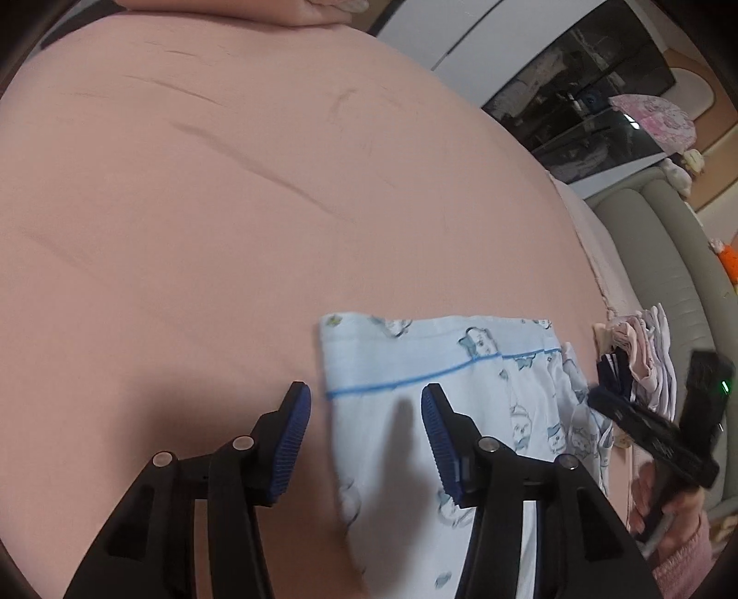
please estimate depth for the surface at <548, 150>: 119.4 cm
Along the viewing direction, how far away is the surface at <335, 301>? 14.9 cm
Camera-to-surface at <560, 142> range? 111.4 cm
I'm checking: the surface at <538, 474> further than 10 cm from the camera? no
